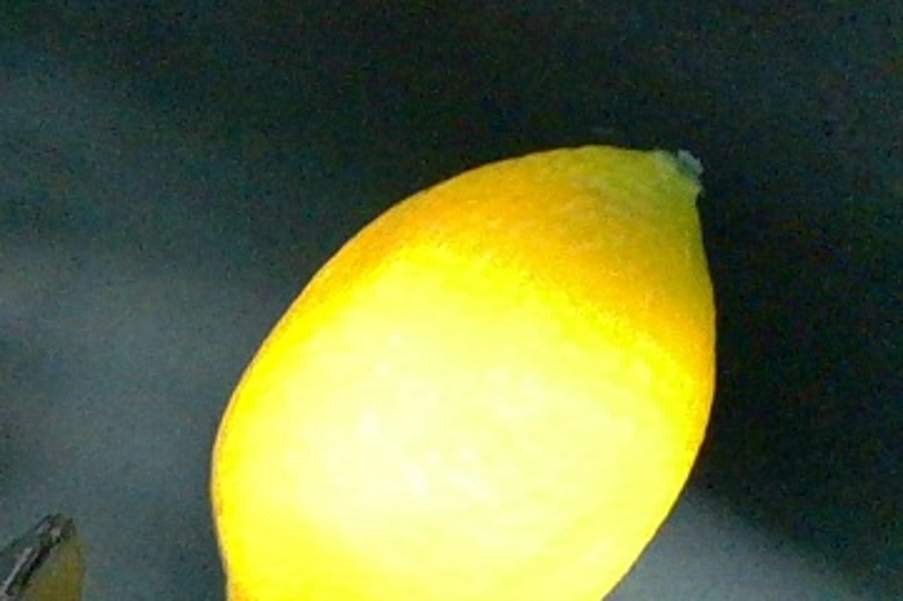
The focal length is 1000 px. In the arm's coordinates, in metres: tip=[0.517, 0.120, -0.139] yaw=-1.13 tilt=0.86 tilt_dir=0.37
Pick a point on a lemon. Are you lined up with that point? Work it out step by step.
Lemon: at (471, 421)
Where the gripper would land if lowered straight down: (471, 575)
Error right in the picture ~ 0.000 m
Error up in the picture ~ 0.018 m
Picture right, in the arm's axes = (cos(yaw), sin(yaw)) = (cos(-1.13), sin(-1.13)) = (0.427, -0.904)
Picture up, in the arm's axes = (-sin(yaw), cos(yaw)) = (0.904, 0.427)
Move = error right * picture right + error up * picture up = 0.000 * (0.427, -0.904) + 0.018 * (0.904, 0.427) = (0.016, 0.008) m
Target = tip + move = (0.517, 0.120) + (0.016, 0.008) = (0.533, 0.128) m
Length of the move = sqrt(0.016**2 + 0.008**2) = 0.018 m
Lined up (within 0.02 m)? 0.018 < 0.02, so yes
